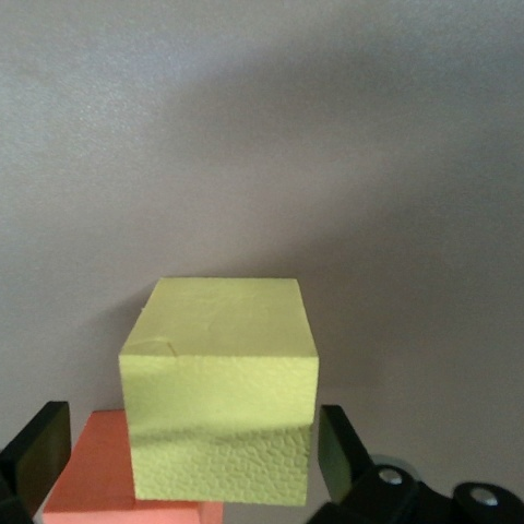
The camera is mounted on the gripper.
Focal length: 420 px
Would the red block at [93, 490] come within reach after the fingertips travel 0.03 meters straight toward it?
no
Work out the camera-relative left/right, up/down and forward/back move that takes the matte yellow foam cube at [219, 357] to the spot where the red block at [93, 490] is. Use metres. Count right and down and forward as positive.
[-0.051, +0.062, +0.042]
